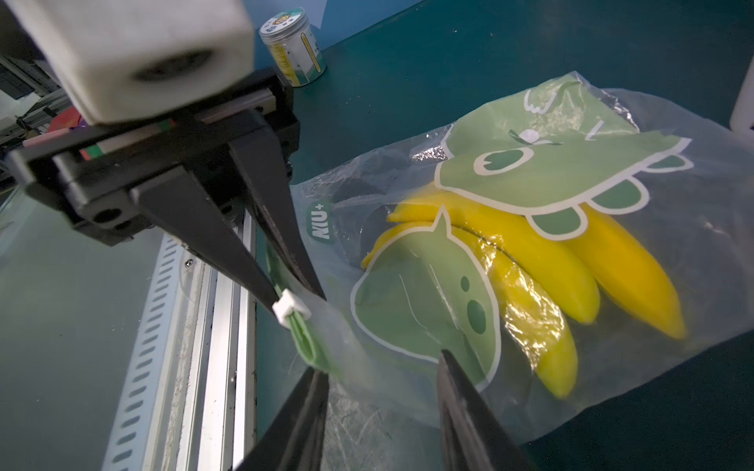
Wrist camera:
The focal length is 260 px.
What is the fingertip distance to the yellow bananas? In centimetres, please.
10.0
